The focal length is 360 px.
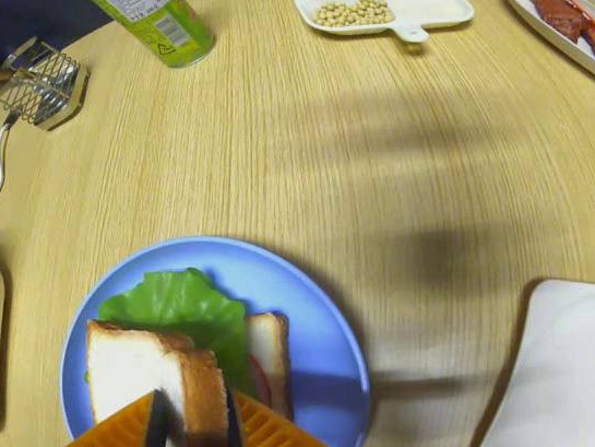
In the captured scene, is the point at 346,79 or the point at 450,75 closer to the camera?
the point at 450,75

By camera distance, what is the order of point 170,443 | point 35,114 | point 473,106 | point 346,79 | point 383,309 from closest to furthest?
1. point 170,443
2. point 383,309
3. point 473,106
4. point 346,79
5. point 35,114

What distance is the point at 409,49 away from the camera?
24.8 cm

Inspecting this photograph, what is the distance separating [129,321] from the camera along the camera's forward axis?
0.668 feet

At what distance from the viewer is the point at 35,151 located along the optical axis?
14.29 inches

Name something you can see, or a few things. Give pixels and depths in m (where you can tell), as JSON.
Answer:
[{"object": "leafy greens", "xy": [180, 305], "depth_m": 0.198}, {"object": "wooden tabletop", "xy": [360, 139], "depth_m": 0.233}, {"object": "tilted bottle", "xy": [142, 2], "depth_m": 0.229}, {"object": "small wire rack", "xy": [40, 84]}, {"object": "blue plate", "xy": [322, 348], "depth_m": 0.178}, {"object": "divided dish", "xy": [425, 8]}]

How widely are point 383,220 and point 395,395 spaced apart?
0.370 feet

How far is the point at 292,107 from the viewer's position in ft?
0.854

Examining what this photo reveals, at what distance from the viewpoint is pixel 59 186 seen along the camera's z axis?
0.316 meters

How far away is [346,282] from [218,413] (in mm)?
116

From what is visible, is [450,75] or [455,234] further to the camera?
[450,75]

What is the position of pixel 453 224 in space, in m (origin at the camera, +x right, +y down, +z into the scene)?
(0.092, -0.001, 0.196)

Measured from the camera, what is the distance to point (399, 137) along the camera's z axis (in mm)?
226

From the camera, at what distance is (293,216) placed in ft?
0.746

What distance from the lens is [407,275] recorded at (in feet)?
0.636

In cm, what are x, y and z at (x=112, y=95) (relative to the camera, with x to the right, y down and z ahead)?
(-19.8, -17.4, 34.6)

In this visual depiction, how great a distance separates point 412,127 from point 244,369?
198mm

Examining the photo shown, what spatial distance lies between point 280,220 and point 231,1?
1.095 feet
